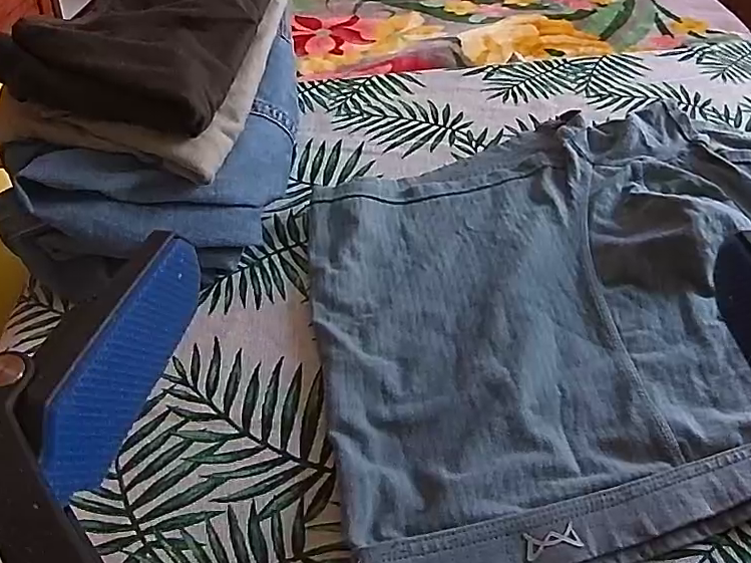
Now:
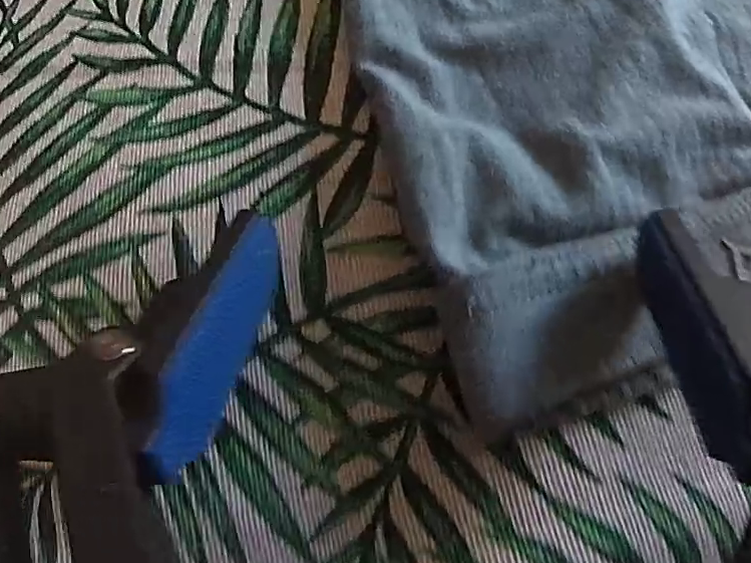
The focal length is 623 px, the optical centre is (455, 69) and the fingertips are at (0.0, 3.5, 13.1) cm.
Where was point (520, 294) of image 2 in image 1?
[387, 559]
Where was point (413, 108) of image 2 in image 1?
[353, 459]
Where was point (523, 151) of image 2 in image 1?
[411, 483]
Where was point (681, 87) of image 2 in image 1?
[518, 445]
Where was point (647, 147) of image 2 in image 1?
[482, 481]
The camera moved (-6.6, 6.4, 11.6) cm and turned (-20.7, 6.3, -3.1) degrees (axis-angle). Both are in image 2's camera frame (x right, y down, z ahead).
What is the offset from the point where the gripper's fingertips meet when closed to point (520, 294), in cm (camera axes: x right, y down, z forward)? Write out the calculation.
Match in image 1: (387, 559)
Lens distortion: too large to triangulate
Depth ~ 11.1 cm
Right of the camera ~ 1.2 cm
Down from the camera ~ 4.2 cm
From the fingertips = (right, down, depth) - fingertips = (1.2, 4.2, 11.1) - (0.0, 3.5, 13.1) = (1.2, 0.7, -2.0) cm
Between the fingers? yes
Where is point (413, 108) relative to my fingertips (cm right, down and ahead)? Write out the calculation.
Match in image 1: (353, 459)
Lens distortion: too large to triangulate
Depth ~ 14.1 cm
Right of the camera = (x - centre x) * depth / focal length = (413 - 455) * 14.1 / 623 = -1.0 cm
Down from the camera = (y - centre y) * depth / focal length = (108 - 69) * 14.1 / 623 = 0.9 cm
From the fingertips = (right, down, depth) - fingertips = (-1.0, 0.9, 14.1) - (0.0, 3.5, 13.1) = (-1.0, -2.6, 1.0) cm
Between the fingers? no
